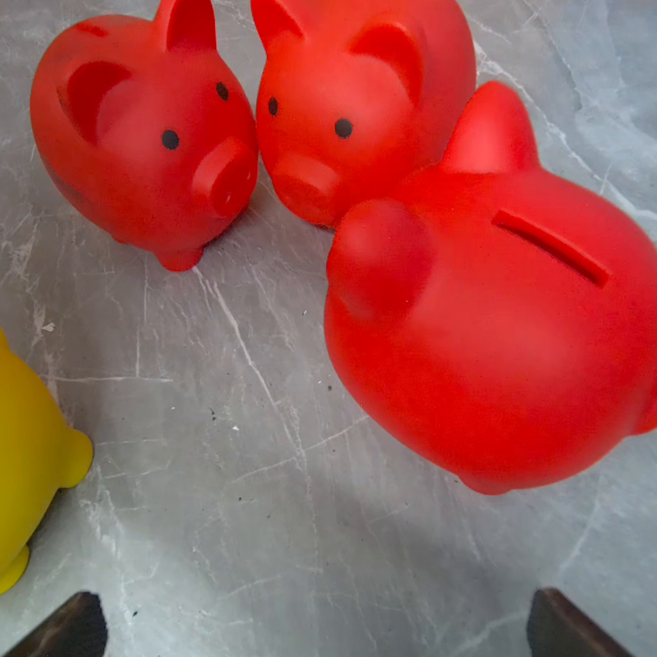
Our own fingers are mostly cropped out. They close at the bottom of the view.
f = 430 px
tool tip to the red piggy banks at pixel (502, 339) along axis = 4.3 cm
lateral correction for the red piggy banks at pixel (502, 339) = right
